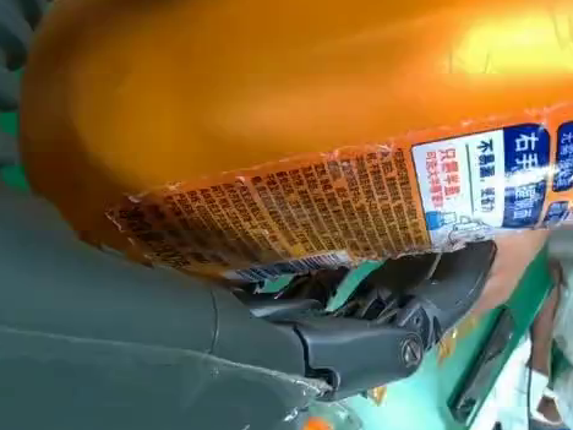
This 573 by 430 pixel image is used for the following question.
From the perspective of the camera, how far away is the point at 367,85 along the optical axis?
104 millimetres

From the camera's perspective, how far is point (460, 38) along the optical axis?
9.8 centimetres

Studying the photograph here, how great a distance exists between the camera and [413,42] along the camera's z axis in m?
0.10

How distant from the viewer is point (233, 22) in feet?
0.37

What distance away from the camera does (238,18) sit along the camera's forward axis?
0.11 metres

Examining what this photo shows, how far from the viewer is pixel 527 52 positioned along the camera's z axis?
96 millimetres

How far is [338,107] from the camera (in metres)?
0.11

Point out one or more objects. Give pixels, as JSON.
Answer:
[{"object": "label", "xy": [495, 185]}]

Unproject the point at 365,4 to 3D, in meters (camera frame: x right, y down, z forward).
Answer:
(0.016, -0.043, 0.105)

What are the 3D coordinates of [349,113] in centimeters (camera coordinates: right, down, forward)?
(1.3, -2.1, 10.7)

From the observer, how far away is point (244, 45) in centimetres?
11.2

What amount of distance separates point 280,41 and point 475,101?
42 millimetres
